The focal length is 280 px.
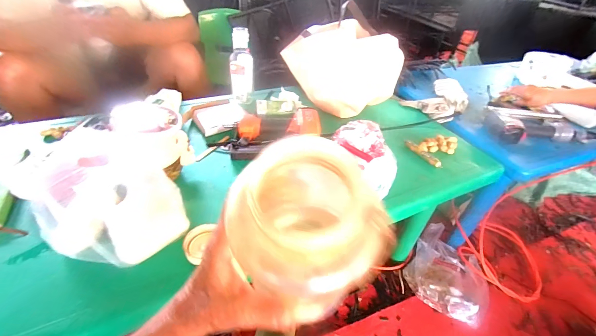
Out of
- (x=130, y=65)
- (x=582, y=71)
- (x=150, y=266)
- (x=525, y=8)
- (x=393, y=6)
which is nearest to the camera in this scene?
(x=150, y=266)

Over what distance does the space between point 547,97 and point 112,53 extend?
151.5cm

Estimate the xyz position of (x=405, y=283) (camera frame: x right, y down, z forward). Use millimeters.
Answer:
(370, 393, 965)

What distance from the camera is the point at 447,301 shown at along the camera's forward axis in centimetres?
87.8

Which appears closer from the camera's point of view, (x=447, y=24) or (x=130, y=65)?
(x=130, y=65)

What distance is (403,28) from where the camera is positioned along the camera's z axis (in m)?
2.296

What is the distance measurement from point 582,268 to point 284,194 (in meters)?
1.471

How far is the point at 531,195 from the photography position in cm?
133.0

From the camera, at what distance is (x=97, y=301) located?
40.9 centimetres

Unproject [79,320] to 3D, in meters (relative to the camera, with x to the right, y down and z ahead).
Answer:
(-0.304, 0.211, 0.391)

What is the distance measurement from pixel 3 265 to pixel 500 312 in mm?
1252

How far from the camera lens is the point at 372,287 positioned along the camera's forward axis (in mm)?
949

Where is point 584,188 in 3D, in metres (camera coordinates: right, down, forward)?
(1.391, 0.101, 1.367)

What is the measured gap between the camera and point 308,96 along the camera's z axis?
0.828 metres

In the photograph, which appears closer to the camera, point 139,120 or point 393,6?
point 139,120

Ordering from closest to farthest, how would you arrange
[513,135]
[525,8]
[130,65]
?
[513,135] → [130,65] → [525,8]

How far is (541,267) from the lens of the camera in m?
1.083

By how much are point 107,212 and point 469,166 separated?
2.525 feet

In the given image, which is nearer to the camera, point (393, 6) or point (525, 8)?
point (525, 8)

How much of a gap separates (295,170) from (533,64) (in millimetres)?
1362

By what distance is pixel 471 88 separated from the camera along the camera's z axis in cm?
104.8

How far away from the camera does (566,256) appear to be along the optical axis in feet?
3.763

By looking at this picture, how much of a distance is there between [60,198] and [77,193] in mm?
21
